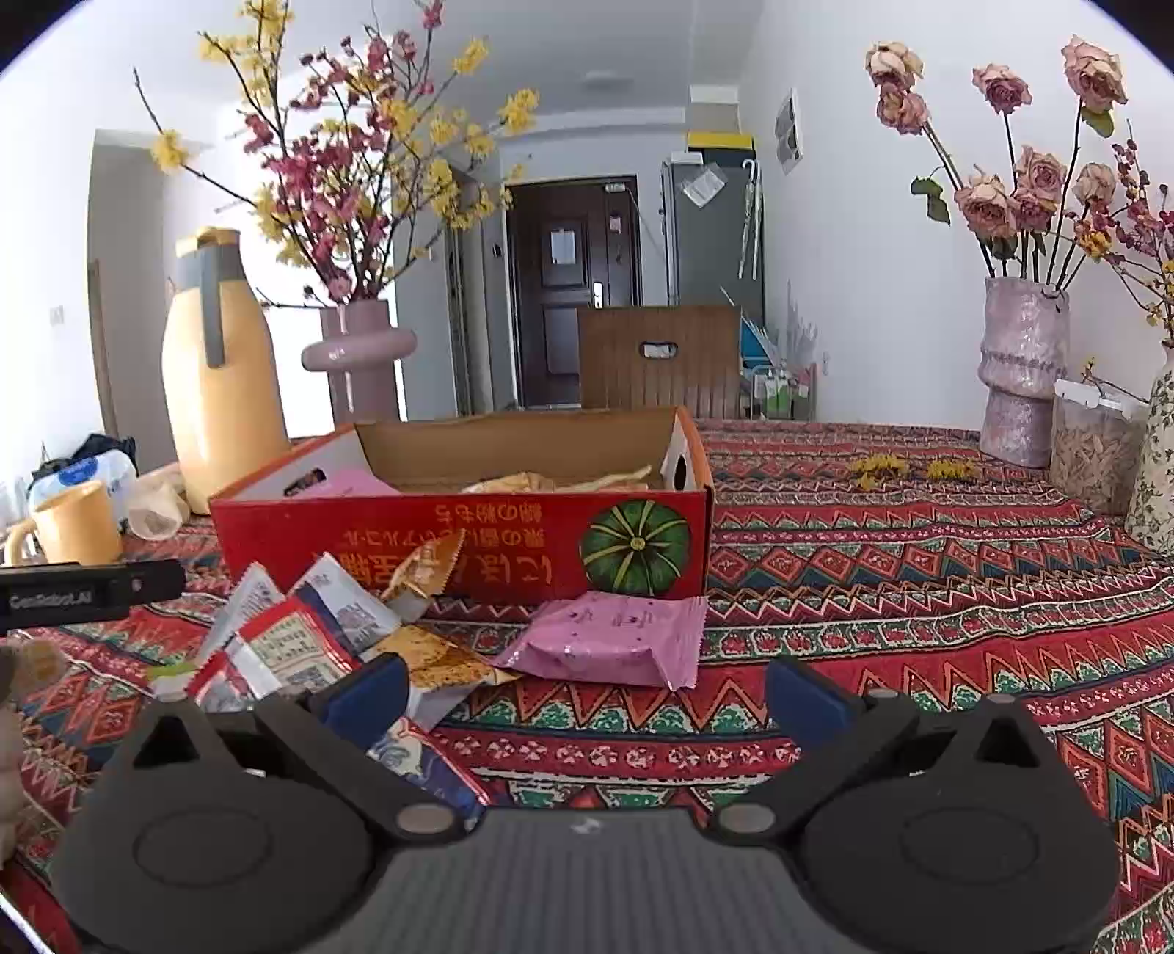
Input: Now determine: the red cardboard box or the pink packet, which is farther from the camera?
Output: That would be the red cardboard box.
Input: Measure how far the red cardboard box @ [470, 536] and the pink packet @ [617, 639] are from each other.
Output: That's roughly 10.3 cm.
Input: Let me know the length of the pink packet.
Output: Around 8.1 cm, longest side.
